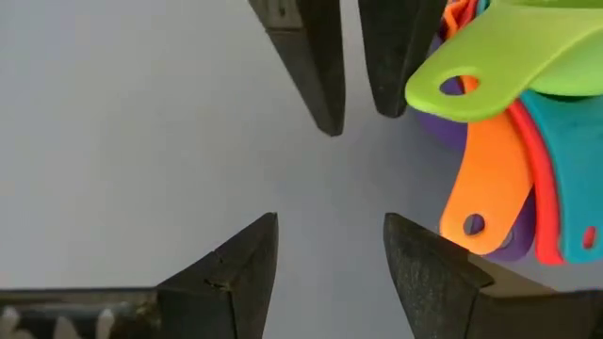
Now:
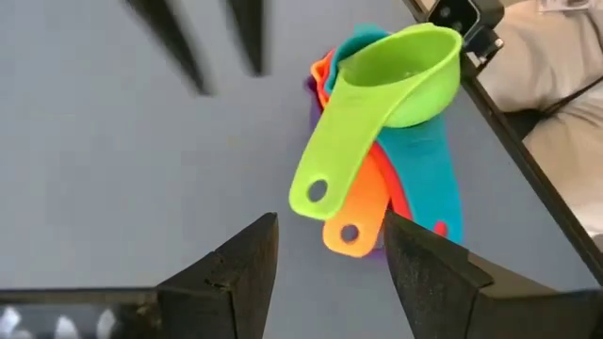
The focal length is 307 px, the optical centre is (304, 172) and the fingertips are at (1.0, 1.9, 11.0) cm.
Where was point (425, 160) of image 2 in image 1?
[590, 147]
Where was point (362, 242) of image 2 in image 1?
[488, 237]
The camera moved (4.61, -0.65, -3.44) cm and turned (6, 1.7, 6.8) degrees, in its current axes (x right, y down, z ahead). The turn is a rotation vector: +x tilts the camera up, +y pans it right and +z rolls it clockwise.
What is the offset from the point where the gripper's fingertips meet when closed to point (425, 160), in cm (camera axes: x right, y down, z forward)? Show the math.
Match in image 1: (590, 147)
Lens distortion: small
With the camera's turn undone = (590, 147) rotated by (-6, -1.7, -6.8) degrees = (568, 147)
Parallax in x = 568 - 425 = 143 px
Pixels from centre = 568 - 304 = 264 px
Depth = (focal length * move right - pixels from centre * move ahead) / parallax = (307 * 4.61 - 264 * (-3.44)) / 143 = (1415.27 - (-908.16)) / 143 = 2323.43 / 143 = 16.2 cm
Right of the camera = (x - centre x) * depth / focal length = (425 - 304) * 16.2 / 307 = 6.4 cm
Down from the camera = (y - centre y) * depth / focal length = (160 - 172) * 16.2 / 307 = -0.6 cm
Offset = (right, down, depth) - fingertips = (6.4, -0.6, 16.2) - (1.0, 1.9, 11.0) = (5.4, -2.5, 5.2) cm
Would closing now pinch that exact spot? no
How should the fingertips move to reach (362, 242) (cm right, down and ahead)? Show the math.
Match in image 1: (488, 237)
Lens distortion: small
With the camera's turn undone = (488, 237) rotated by (-6, -1.7, -6.8) degrees = (488, 248)
Parallax in x = 488 - 362 = 126 px
Pixels from centre = 488 - 304 = 184 px
Depth = (focal length * move right - pixels from centre * move ahead) / parallax = (307 * 4.61 - 184 * (-3.44)) / 126 = (1415.27 - (-632.96)) / 126 = 2048.23 / 126 = 16.3 cm
Right of the camera = (x - centre x) * depth / focal length = (362 - 304) * 16.3 / 307 = 3.1 cm
Down from the camera = (y - centre y) * depth / focal length = (242 - 172) * 16.3 / 307 = 3.7 cm
Offset = (right, down, depth) - fingertips = (3.1, 3.7, 16.3) - (1.0, 1.9, 11.0) = (2.1, 1.8, 5.3) cm
Would closing now pinch that exact spot? no
